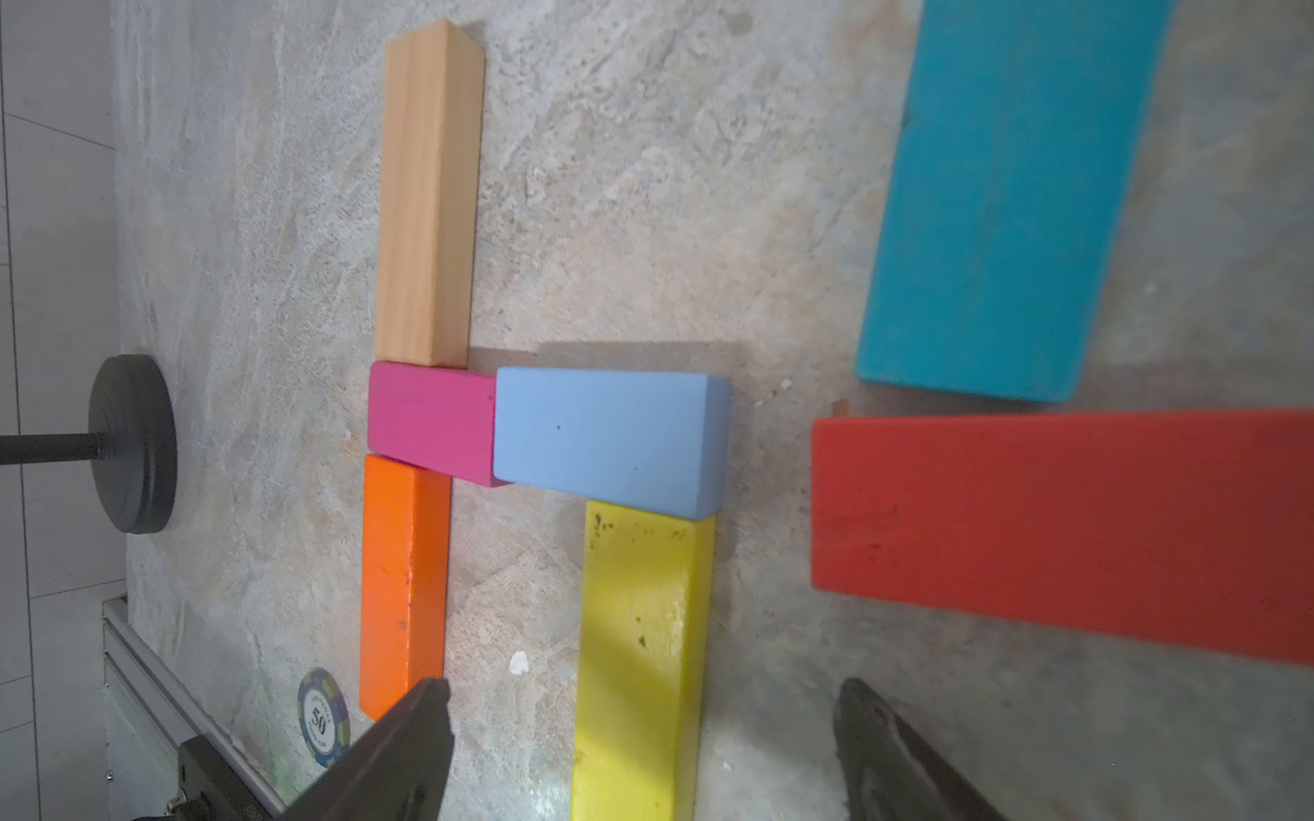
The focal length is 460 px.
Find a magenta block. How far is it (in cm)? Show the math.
Pixel: (430, 419)
Edges: (434, 471), (445, 368)
Size in the image = √((445 − 434)² + (471 − 368)²) = 104 px
Physical size ≈ 2.9 cm
Distance from the camera = focal length × physical size / size in the image = 460 × 2.9 / 104 = 12.8 cm
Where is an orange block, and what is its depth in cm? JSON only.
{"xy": [404, 575], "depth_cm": 15.0}
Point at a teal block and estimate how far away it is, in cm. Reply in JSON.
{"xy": [996, 199], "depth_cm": 7.0}
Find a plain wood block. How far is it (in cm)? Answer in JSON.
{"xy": [426, 192], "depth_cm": 13.6}
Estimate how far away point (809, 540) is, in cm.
9.9
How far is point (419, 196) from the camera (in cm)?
13.8
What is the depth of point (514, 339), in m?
0.141
